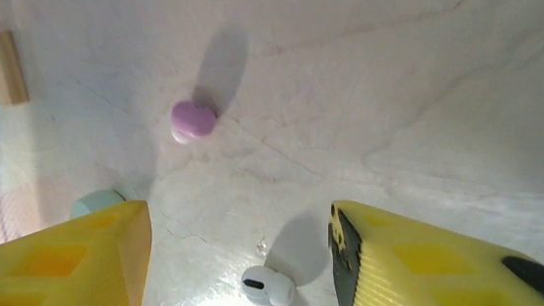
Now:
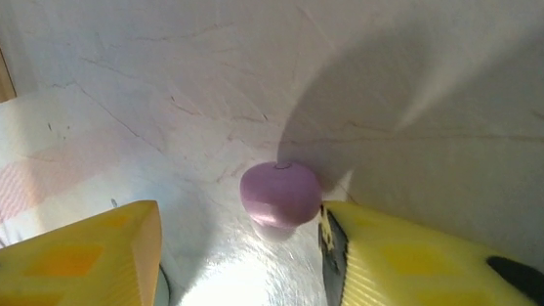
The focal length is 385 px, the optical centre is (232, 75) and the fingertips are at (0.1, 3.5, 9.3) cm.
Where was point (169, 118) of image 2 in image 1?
[130, 86]
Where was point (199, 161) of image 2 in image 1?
[146, 109]
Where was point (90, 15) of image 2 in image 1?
[85, 29]
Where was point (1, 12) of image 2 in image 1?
[24, 39]
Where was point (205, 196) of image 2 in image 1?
[151, 134]
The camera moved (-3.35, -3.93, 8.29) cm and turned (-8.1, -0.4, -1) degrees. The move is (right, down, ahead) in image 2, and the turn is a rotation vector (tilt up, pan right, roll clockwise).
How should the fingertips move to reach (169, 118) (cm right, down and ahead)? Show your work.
Same point in image 1: (130, 86)
Lens distortion: small
Corrected for the turn = (130, 86) rotated by (8.1, 0.4, 1) degrees = (133, 30)
Parallax in y = 30 - 118 = -88 px
Pixels from centre = 30 - 75 = -45 px
Depth = (focal length × move down - pixels from centre × move ahead) / parallax = (385 × (-3.93) - (-45) × 8.29) / (-88) = (-1513.05 - (-373.05)) / (-88) = -1140 / (-88) = 13.0 cm
Right of the camera = (x - centre x) × depth / focal length = (169 - 232) × 13.0 / 385 = -2.1 cm
Down from the camera = (y - centre y) × depth / focal length = (118 - 75) × 13.0 / 385 = 1.5 cm
From the fingertips = (right, down, depth) - fingertips = (-2.1, 1.5, 13.0) - (0.1, 3.5, 9.3) = (-2.2, -2.0, 3.7) cm
Between the fingers? no
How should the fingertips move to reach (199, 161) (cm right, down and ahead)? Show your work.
Same point in image 1: (146, 109)
Lens distortion: small
Corrected for the turn = (146, 109) rotated by (8.1, 0.4, 1) degrees = (149, 53)
Parallax in y = 53 - 161 = -108 px
Pixels from centre = 53 - 75 = -22 px
Depth = (focal length × move down - pixels from centre × move ahead) / parallax = (385 × (-3.93) - (-22) × 8.29) / (-108) = (-1513.05 - (-182.38)) / (-108) = -1330.67 / (-108) = 12.3 cm
Right of the camera = (x - centre x) × depth / focal length = (199 - 232) × 12.3 / 385 = -1.1 cm
Down from the camera = (y - centre y) × depth / focal length = (161 - 75) × 12.3 / 385 = 2.7 cm
From the fingertips = (right, down, depth) - fingertips = (-1.1, 2.7, 12.3) - (0.1, 3.5, 9.3) = (-1.2, -0.8, 3.0) cm
Between the fingers? no
